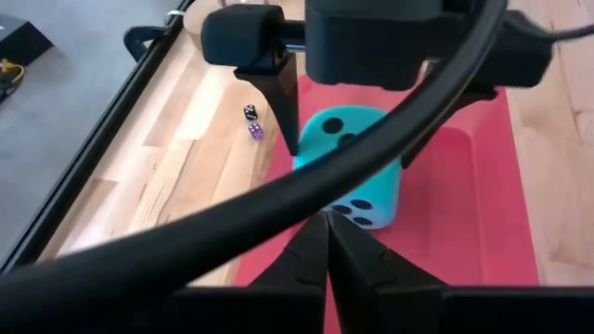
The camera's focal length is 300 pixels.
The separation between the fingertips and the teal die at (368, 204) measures 4 inches.
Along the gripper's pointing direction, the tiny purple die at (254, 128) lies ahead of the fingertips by 10 inches.
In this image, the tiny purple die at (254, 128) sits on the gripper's left.
